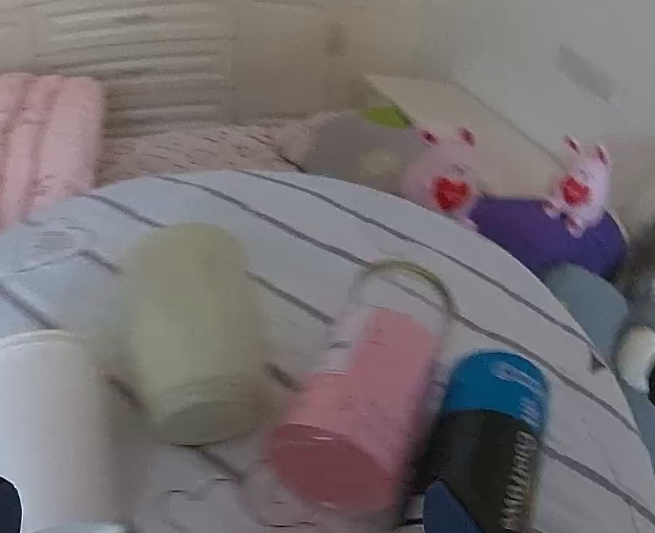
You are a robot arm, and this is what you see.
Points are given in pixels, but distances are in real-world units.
The point at column 562, row 464 lies at a distance from the point at column 485, row 85 of about 1.62 m.
The point at column 394, row 351 and the point at column 618, row 203 are 0.94 m apart.
The point at column 611, row 373 sits 0.34 m from the camera.
The point at column 465, row 190 appears at a camera distance of 0.68 m.
